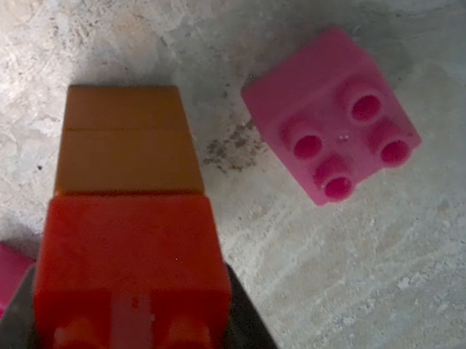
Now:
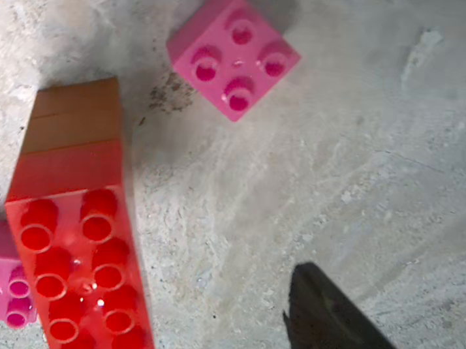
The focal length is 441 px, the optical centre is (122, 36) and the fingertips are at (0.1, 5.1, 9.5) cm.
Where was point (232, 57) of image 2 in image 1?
[337, 129]
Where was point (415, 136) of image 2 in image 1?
out of view
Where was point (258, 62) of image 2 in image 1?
[371, 142]
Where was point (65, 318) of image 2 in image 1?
out of view
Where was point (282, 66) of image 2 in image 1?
[402, 153]
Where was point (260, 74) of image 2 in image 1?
[372, 158]
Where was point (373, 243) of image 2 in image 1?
[418, 333]
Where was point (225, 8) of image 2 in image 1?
[344, 69]
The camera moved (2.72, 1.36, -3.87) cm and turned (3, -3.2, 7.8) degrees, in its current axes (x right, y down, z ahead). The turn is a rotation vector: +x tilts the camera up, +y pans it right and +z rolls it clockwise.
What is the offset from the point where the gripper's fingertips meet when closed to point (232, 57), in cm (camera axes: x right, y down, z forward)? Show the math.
Same point in image 1: (337, 129)
Lens distortion: small
Corrected for the turn = (337, 129) rotated by (-3, 3.2, -7.8) degrees = (384, 123)
Disparity in x = 384 - 232 = 152 px
Pixels from centre = 384 - 122 = 262 px
Depth = (focal length × move right - pixels from centre × move ahead) / disparity = (441 × 2.72 - 262 × (-3.87)) / 152 = (1199.52 - (-1013.94)) / 152 = 2213.46 / 152 = 14.6 cm
Right of the camera = (x - centre x) × depth / focal length = (232 - 122) × 14.6 / 441 = 3.6 cm
Down from the camera = (y - centre y) × depth / focal length = (57 - 36) × 14.6 / 441 = 0.7 cm
From the fingertips = (right, down, depth) - fingertips = (3.6, 0.7, 14.6) - (0.1, 5.1, 9.5) = (3.5, -4.4, 5.1) cm
Between the fingers? no
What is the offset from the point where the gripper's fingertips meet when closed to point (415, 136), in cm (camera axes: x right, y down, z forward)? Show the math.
Same point in image 1: out of view, so can't triangulate
Depth ≈ 18.2 cm
Right of the camera ≈ 12.1 cm
Down from the camera ≈ 3.9 cm
From the fingertips = (right, down, depth) - fingertips = (12.1, 3.9, 18.2) - (0.1, 5.1, 9.5) = (12.0, -1.2, 8.7) cm
Between the fingers? no
